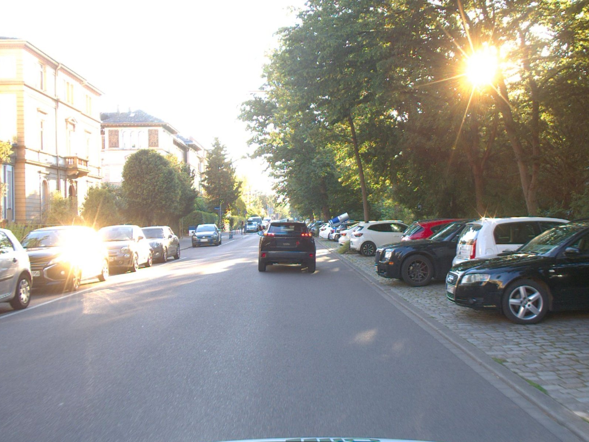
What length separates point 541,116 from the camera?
20.3 meters

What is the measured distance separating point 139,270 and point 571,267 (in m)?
13.5

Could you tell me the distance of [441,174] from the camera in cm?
2698

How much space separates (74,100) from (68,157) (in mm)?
4935

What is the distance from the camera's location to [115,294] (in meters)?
11.7

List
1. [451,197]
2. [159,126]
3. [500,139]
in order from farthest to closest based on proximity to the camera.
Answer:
[159,126] > [451,197] > [500,139]

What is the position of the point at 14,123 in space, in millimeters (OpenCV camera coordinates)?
(-18044, -5984, 38485)

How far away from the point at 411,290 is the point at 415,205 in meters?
18.4

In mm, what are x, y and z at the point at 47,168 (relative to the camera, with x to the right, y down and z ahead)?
(-17271, -3494, 41760)

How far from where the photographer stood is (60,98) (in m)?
43.8

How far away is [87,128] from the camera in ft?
166

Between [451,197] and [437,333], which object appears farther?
[451,197]

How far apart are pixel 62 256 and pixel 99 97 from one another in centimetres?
4310

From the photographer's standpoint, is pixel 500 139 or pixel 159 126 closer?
pixel 500 139

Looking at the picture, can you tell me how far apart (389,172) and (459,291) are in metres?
20.6

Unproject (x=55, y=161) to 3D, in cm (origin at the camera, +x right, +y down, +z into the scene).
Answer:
(-1740, -416, 4351)

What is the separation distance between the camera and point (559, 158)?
22.9m

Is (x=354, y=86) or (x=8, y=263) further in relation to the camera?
(x=354, y=86)

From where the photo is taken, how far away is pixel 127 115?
77.5 m

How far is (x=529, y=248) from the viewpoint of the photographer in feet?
30.3

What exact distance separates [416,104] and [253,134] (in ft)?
110

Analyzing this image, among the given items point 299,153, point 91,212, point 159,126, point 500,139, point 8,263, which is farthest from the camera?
point 159,126

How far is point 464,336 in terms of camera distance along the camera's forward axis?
764 centimetres
